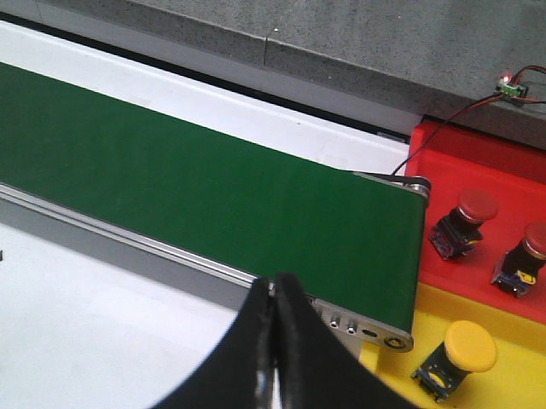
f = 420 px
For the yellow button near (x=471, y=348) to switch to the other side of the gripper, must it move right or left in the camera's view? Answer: left
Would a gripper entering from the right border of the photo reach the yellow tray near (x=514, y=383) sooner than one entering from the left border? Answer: yes
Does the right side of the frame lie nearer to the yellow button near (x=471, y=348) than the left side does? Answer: yes
